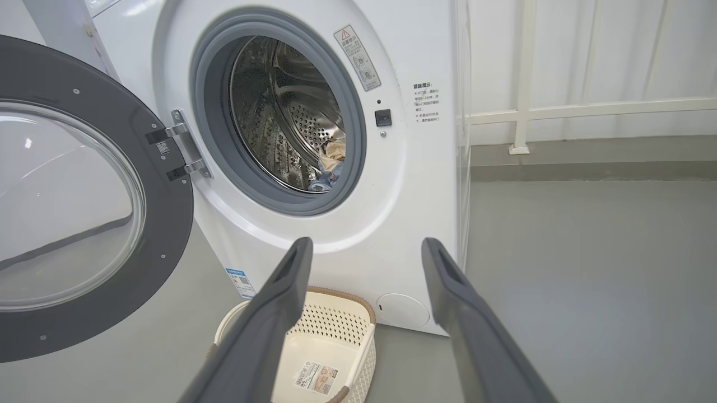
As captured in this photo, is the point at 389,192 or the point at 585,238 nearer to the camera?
the point at 389,192

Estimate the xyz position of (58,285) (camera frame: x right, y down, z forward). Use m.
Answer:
(-0.441, 0.124, 0.384)

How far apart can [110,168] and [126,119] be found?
0.08m

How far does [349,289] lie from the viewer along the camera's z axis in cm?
55.7

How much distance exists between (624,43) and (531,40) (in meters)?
0.29

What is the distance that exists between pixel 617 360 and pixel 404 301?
0.37 m

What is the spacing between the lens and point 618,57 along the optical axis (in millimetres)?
848

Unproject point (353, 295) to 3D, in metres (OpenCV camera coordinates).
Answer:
(-0.008, 0.178, 0.515)

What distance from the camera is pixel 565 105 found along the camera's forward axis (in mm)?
961

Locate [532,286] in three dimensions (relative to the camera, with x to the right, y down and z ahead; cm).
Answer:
(39.9, 19.5, 62.1)

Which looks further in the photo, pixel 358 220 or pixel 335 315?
pixel 335 315

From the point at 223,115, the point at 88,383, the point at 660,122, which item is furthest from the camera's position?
the point at 660,122

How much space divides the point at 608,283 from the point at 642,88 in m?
0.74

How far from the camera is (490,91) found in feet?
3.28

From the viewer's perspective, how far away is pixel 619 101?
35.65 inches

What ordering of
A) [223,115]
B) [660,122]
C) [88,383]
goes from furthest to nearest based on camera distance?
[660,122]
[88,383]
[223,115]

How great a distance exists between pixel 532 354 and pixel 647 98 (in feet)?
3.21

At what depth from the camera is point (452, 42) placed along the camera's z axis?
11.31 inches

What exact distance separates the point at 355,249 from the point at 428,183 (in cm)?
18.9

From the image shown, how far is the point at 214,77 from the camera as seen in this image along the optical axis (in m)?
0.45

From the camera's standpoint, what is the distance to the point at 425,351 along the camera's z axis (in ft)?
1.76

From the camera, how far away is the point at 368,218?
46.3 cm

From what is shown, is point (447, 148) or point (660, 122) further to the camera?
point (660, 122)
